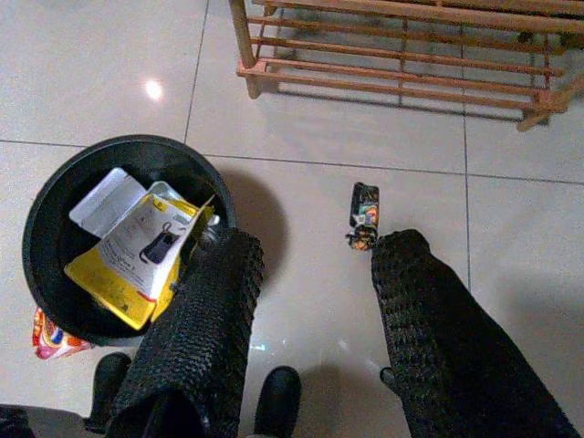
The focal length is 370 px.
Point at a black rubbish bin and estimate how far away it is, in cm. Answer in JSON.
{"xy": [55, 182], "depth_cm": 45.6}
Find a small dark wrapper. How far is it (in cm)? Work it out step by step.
Pixel: (363, 215)
Endpoints: (360, 249), (369, 186)
Span in pixels = √((369 − 360)² + (249 − 186)²) = 64 px
Actual span ≈ 11.8 cm
Distance from the camera = focal length × actual span ÷ span in pixels = 370 × 11.8 ÷ 64 = 68.2 cm
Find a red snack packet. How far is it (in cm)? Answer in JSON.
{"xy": [51, 336], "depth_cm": 63.2}
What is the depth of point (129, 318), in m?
0.42
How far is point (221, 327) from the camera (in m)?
0.07
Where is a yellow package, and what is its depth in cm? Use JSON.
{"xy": [146, 256], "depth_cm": 48.2}
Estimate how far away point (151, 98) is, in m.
0.75
